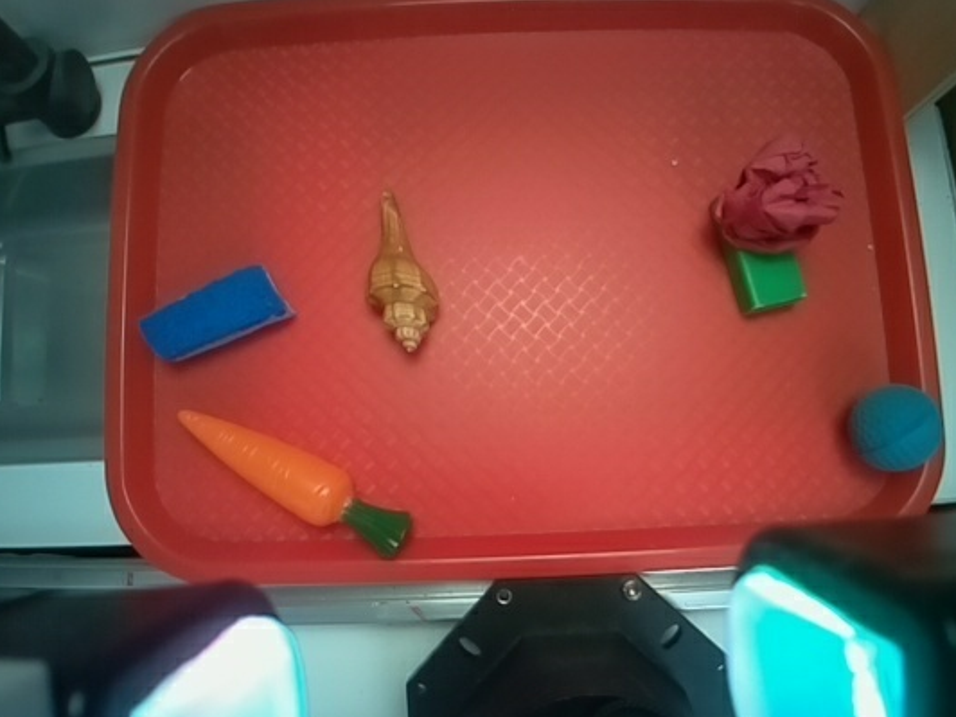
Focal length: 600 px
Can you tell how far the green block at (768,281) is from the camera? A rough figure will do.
Depth: 28 centimetres.
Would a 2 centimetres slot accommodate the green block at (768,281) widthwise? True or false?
False
